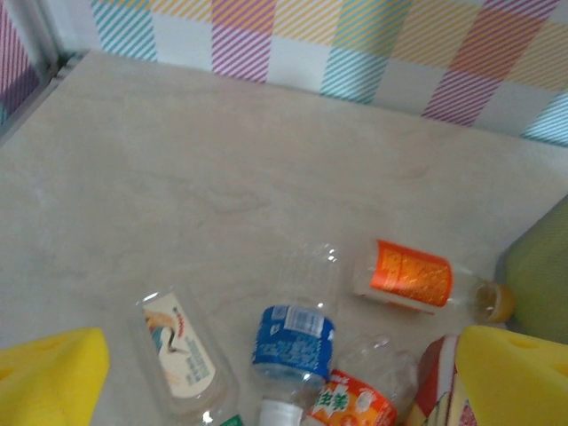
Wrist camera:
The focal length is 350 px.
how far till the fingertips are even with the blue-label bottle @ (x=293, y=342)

Approx. 12.6 centimeters

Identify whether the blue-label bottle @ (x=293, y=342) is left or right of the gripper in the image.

Right

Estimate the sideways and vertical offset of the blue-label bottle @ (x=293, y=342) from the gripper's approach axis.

Right: 1.0 centimeters and down: 13.0 centimeters

